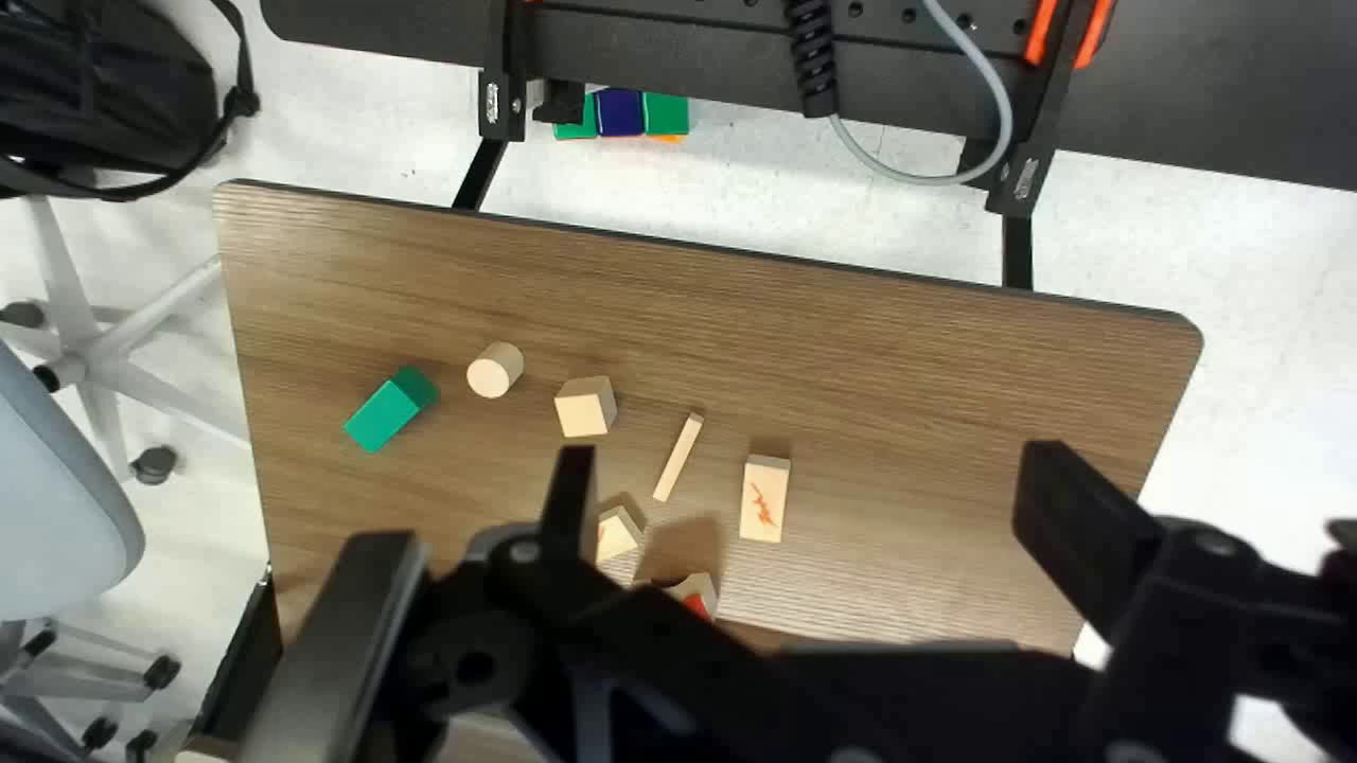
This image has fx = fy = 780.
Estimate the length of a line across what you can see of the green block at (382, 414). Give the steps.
Actual span ≈ 7.1 cm
Endpoints: (354, 439), (426, 377)
Span in the image = √((426 - 354)² + (439 - 377)²) = 95 px
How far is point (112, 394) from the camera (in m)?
1.232
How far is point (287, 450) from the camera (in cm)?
60.6
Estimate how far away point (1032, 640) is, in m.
0.544
